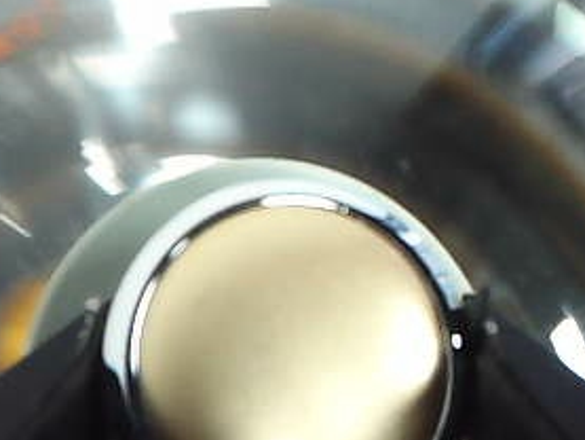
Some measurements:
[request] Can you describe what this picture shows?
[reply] A close-up view shows a round, pale gold surface with a shiny silvery rim between two black gripper fingers, against a blurry, reflective background.
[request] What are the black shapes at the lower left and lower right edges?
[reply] The gripper's fingers.
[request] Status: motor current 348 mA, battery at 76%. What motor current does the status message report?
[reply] 348 mA
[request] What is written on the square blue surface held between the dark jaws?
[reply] It's round and gold-toned, with no visible writing.
[request] quick check: point x=423, y=307 or the spot near x=231, y=51 closer to cam?
[reply] Point x=423, y=307
[request] Point x=539, y=367: less than 30 centimetres from camera? (Y/N)
[reply] Y
